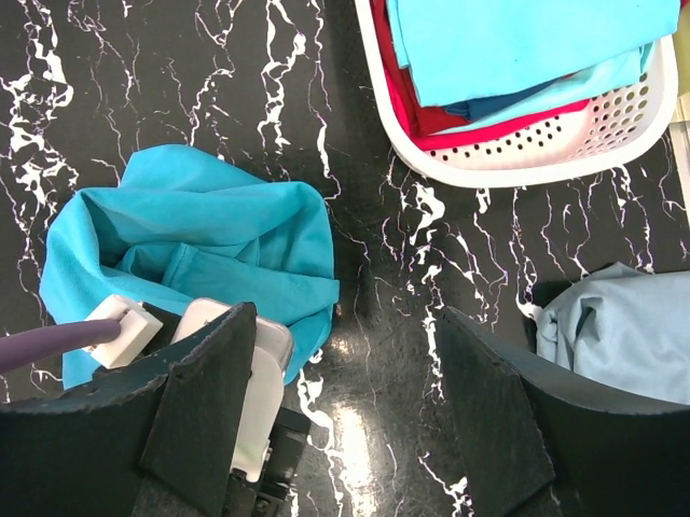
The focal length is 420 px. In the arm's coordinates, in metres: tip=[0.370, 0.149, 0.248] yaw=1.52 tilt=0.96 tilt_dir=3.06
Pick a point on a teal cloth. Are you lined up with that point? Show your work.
Teal cloth: at (190, 228)
Spot straight below the gripper: (335, 308)
Error right in the image ≈ -0.102 m
Error up in the image ≈ 0.057 m
Image right, in the arm's axes = (cos(yaw), sin(yaw)) = (cos(1.52), sin(1.52)) = (0.051, 0.999)
Image up, in the arm's axes = (-sin(yaw), cos(yaw)) = (-0.999, 0.051)
Move = error right × image right + error up × image up = -0.102 × (0.051, 0.999) + 0.057 × (-0.999, 0.051) = (-0.062, -0.099) m
Goal = tip + move = (0.370, 0.149) + (-0.062, -0.099) = (0.308, 0.050) m
Length of the move = √((-0.062)² + (-0.099)²) = 0.117 m
Lined up (within 0.02 m)? 0.117 ≥ 0.02, so no
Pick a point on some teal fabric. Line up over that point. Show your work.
Teal fabric: at (470, 49)
Spot straight below the gripper: (335, 308)
Error right in the image ≈ 0.102 m
Error up in the image ≈ 0.197 m
Image right, in the arm's axes = (cos(yaw), sin(yaw)) = (cos(1.52), sin(1.52)) = (0.051, 0.999)
Image up, in the arm's axes = (-sin(yaw), cos(yaw)) = (-0.999, 0.051)
Move = error right × image right + error up × image up = 0.102 × (0.051, 0.999) + 0.197 × (-0.999, 0.051) = (-0.192, 0.112) m
Goal = tip + move = (0.370, 0.149) + (-0.192, 0.112) = (0.178, 0.261) m
Length of the move = √((-0.192)² + 0.112²) = 0.222 m
Lined up before moving (within 0.02 m)? 0.222 ≥ 0.02, so no
